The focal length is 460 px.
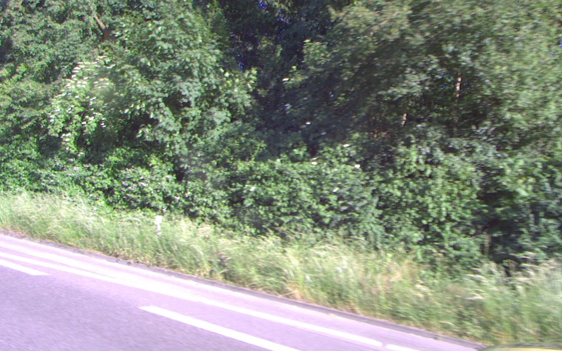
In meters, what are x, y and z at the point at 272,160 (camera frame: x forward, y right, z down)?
(12.78, -0.23, -0.38)

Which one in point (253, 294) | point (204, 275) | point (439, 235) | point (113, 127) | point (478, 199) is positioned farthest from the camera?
point (113, 127)

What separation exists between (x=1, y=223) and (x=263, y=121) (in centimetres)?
949

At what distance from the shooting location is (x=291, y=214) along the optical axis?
40.8 ft

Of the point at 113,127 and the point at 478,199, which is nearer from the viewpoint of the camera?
the point at 478,199

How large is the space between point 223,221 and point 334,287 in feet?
19.0

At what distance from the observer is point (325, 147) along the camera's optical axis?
40.7 ft

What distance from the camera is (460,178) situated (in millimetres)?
10701

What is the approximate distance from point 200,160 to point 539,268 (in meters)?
10.1

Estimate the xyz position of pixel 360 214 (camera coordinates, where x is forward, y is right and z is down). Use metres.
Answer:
(11.34, 2.01, 0.94)

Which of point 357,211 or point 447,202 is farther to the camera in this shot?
point 357,211

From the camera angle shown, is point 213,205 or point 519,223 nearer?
point 519,223

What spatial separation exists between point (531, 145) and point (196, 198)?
940cm

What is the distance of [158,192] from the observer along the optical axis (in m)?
15.1

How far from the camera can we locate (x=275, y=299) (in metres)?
9.03

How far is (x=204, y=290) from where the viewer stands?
8937 millimetres

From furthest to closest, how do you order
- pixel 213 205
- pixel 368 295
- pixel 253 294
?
pixel 213 205 → pixel 253 294 → pixel 368 295

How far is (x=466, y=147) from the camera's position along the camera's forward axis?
11.5 metres

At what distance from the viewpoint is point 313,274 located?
8975 mm

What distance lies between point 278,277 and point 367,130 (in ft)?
17.0

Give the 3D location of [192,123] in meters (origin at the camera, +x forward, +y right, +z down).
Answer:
(15.53, -2.92, -1.63)

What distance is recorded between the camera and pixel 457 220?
1079 cm

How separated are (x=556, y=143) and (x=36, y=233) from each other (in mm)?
14671
